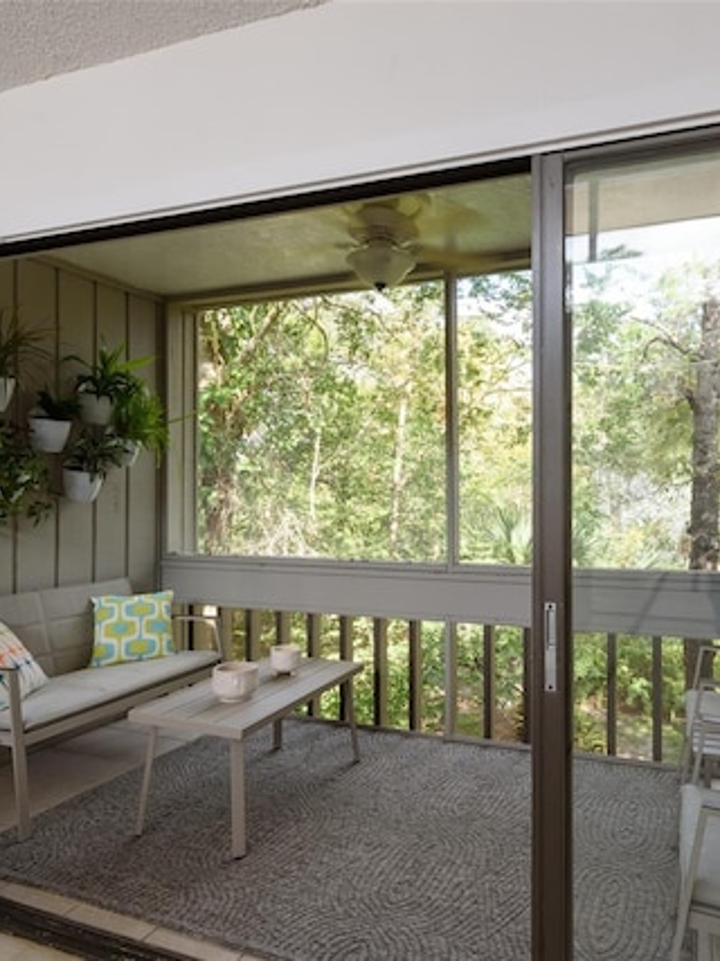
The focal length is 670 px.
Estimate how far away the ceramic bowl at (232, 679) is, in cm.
278.3
